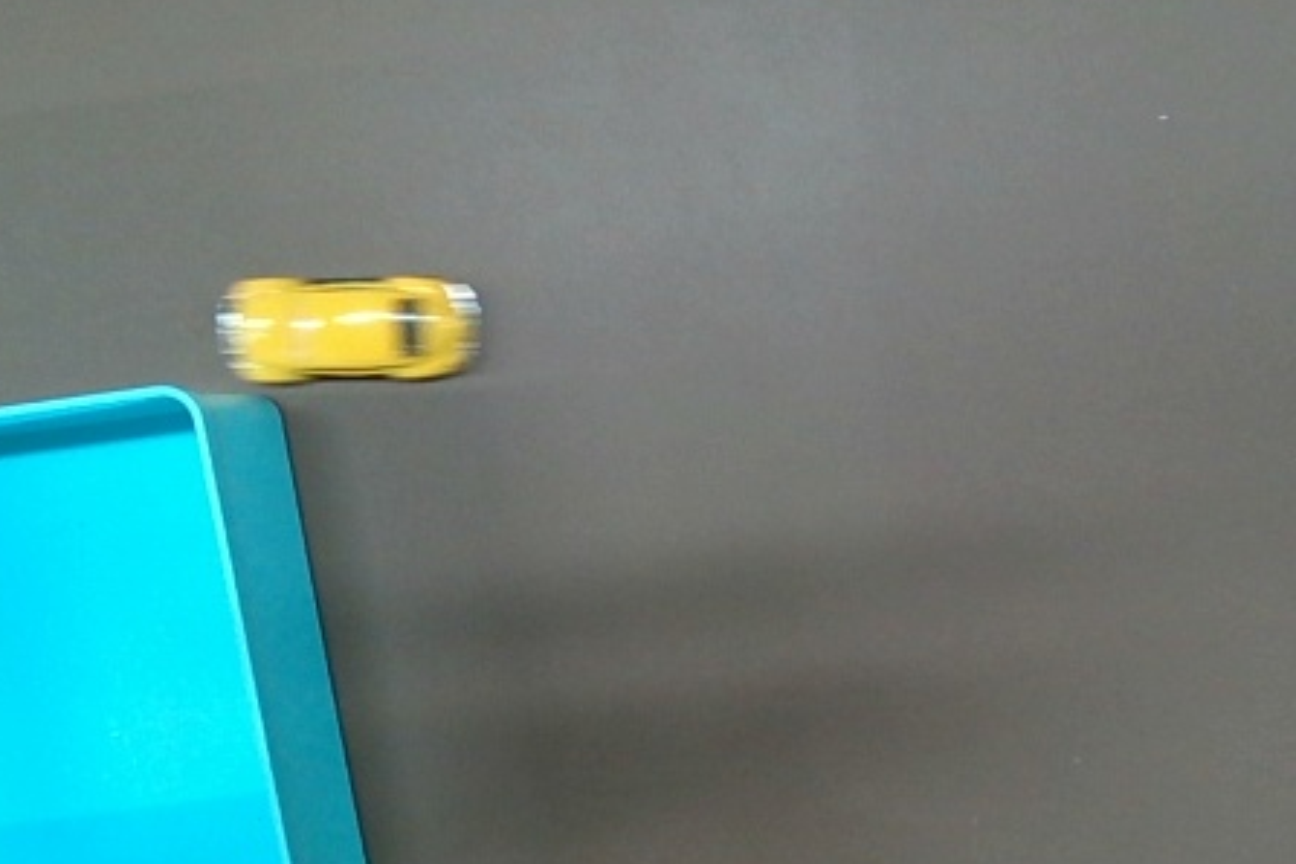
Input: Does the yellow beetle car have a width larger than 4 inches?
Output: nope
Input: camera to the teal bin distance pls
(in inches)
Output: The camera is 22 inches from the teal bin.
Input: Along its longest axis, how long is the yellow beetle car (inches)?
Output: Approximately 5 inches.
